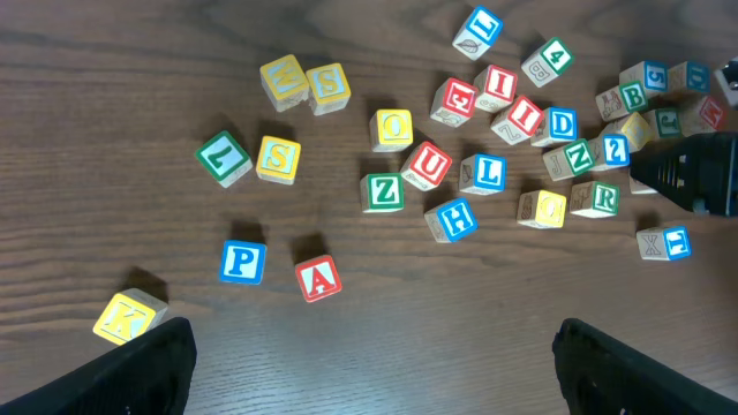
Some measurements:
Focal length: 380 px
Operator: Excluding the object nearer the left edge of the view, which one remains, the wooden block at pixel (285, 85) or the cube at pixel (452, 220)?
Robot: the cube
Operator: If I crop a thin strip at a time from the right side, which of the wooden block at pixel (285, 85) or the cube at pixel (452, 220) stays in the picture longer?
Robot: the wooden block
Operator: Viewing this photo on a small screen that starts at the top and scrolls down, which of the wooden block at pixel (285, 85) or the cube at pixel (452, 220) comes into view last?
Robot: the cube
